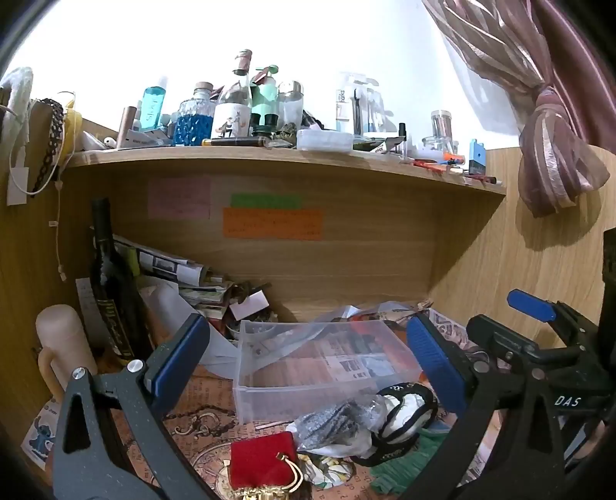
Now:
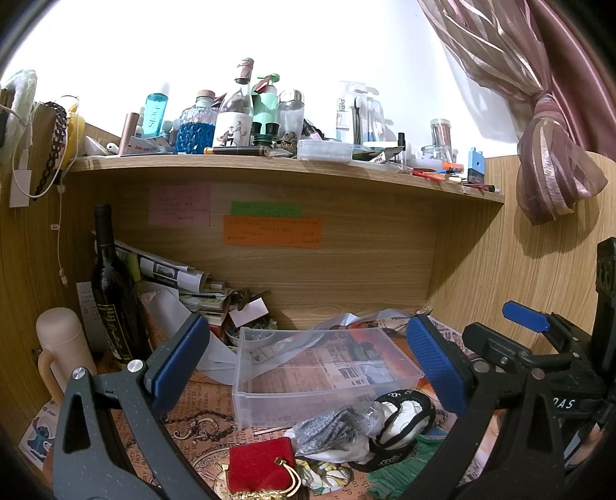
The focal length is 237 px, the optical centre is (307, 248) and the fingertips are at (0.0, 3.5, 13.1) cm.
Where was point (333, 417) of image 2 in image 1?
[335, 411]
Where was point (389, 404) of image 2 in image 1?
[391, 397]
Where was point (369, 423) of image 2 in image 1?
[371, 417]
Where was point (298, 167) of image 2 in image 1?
[298, 158]
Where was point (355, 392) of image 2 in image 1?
[356, 385]
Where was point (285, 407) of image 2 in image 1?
[286, 401]
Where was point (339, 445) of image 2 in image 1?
[341, 440]
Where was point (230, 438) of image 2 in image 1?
[231, 433]
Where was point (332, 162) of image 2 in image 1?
[333, 152]
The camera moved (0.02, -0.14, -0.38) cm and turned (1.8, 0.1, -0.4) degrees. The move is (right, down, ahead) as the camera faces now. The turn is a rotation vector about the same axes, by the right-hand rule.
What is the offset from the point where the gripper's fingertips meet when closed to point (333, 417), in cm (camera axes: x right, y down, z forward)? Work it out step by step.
In image 1: (335, 411)
Lens distortion: too large to triangulate
Depth ≈ 19.5 cm
Right of the camera ≈ 2.7 cm
Down from the camera ≈ 17.2 cm
Offset = (right, down, depth) - fingertips = (2.7, 17.2, 19.5) - (0.0, 3.5, 13.1) = (2.7, 13.7, 6.4) cm
Between the fingers? no
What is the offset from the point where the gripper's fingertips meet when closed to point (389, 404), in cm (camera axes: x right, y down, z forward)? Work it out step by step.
In image 1: (391, 397)
Lens distortion: too large to triangulate
Depth ≈ 23.1 cm
Right of the camera ≈ 10.2 cm
Down from the camera ≈ 19.2 cm
Offset = (right, down, depth) - fingertips = (10.2, 19.2, 23.1) - (0.0, 3.5, 13.1) = (10.2, 15.7, 10.0) cm
Between the fingers? no
